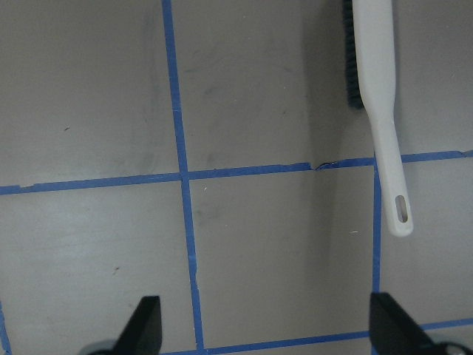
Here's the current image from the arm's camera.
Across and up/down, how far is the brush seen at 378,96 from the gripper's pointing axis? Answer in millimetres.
right by 133 mm / up by 124 mm
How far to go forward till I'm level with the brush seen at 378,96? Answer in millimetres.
207 mm
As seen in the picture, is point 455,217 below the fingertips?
no
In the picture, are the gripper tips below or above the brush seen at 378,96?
below
